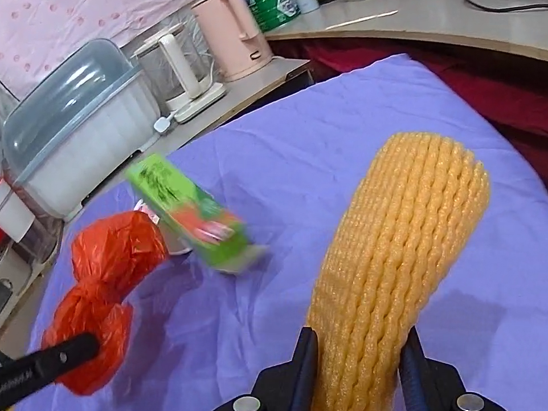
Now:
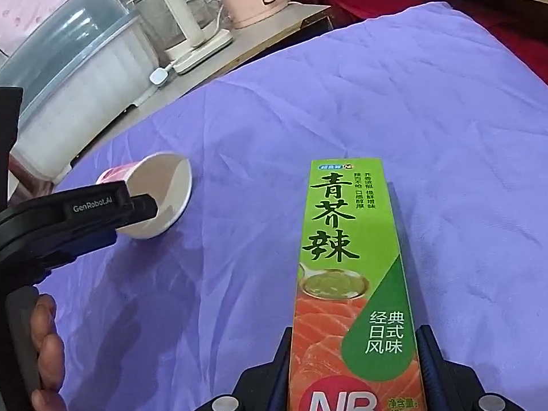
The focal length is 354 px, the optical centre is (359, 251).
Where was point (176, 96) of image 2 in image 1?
[181, 143]
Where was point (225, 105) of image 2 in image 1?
[234, 147]
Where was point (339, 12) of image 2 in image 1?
[317, 66]
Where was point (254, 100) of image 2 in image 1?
[258, 142]
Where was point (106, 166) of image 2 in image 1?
[128, 200]
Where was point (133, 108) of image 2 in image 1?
[139, 153]
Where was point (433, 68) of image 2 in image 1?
[393, 111]
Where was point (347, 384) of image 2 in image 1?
moved
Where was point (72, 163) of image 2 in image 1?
[83, 202]
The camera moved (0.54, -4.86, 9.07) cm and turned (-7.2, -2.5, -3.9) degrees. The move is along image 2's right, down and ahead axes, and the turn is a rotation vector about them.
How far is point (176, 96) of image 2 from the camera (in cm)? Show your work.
Match in image 1: (181, 143)
Lens distortion: too large to triangulate
Depth ≈ 51.6 cm
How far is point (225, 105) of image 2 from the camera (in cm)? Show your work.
Match in image 1: (234, 147)
Lens distortion: too large to triangulate
Depth ≈ 33.9 cm
